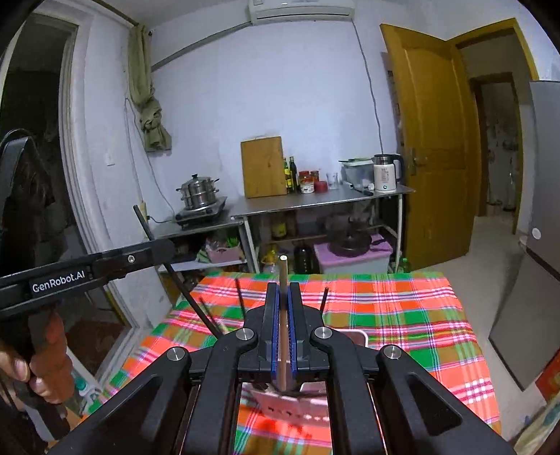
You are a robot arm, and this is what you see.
Estimate the real-world distance between point (250, 50) and point (213, 62). A rough figure will do.
0.3 m.
Estimate the real-world distance between point (139, 178) and point (463, 148). A rough figure will do.
2.5 m.
Estimate the real-world distance between point (412, 270) and point (303, 178). A rough figure will do.
1.1 m.
Estimate the camera's range to point (229, 112). A rough figure will do.
1.5 m.
How far is point (213, 62) from me, looking through this camera? A rough figure will do.
1.4 m.
